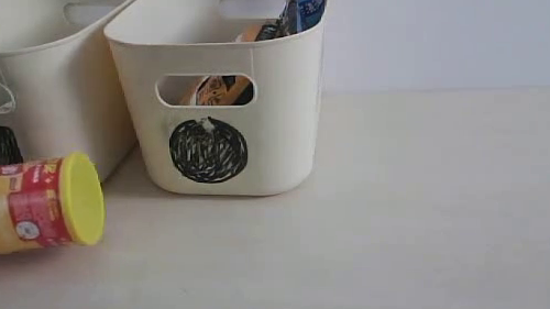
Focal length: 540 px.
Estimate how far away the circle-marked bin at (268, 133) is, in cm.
44.5
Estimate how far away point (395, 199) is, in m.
0.470
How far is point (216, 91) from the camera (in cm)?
46.0
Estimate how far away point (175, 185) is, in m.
0.489
